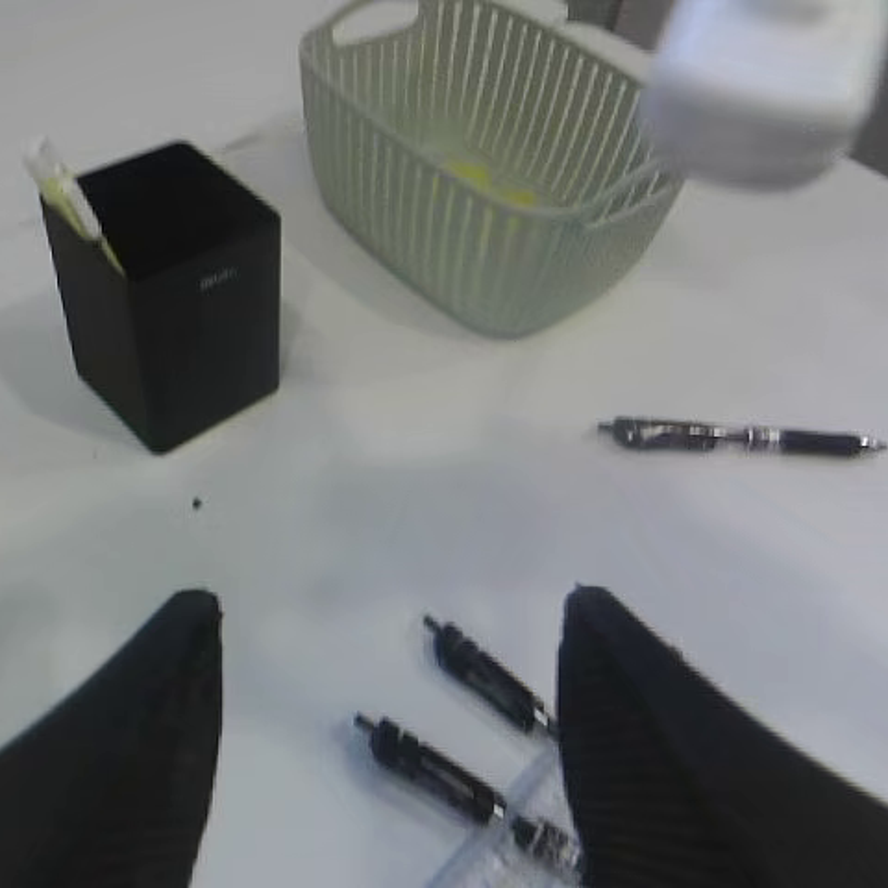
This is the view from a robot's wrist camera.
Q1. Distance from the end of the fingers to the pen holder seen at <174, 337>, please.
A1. 28 cm from the fingertips.

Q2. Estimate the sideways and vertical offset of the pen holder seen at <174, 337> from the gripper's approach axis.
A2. It's 9 cm to the left and 4 cm down.

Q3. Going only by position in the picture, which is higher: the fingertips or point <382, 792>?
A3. The fingertips are higher in the picture.

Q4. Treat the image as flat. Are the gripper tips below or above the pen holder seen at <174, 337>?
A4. The gripper tips appear below the pen holder seen at <174, 337> in the image.

